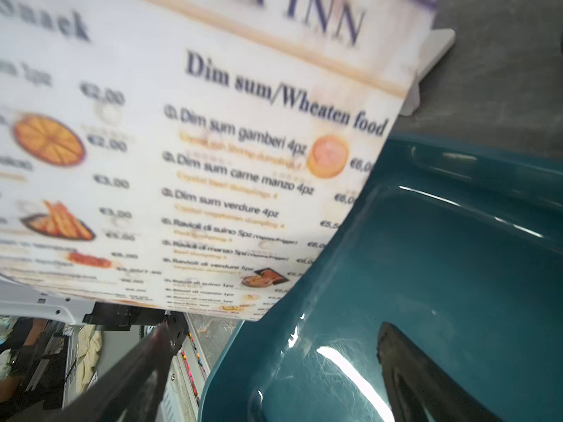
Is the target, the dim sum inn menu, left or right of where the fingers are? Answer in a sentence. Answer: To center on the dim sum inn menu, the arm must translate left.
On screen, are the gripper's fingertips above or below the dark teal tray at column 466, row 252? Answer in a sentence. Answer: The gripper's fingertips appear below the dark teal tray at column 466, row 252 in the picture.
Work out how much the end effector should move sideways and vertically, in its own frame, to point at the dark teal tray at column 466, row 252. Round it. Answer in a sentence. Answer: It's 16 centimetres right and 4 centimetres down in the gripper's frame.
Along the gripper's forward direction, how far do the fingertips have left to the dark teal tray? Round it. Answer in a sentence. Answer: The remaining forward travel before the fingers are even with the dark teal tray is 10 centimetres.
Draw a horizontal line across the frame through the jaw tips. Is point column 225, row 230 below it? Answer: No.
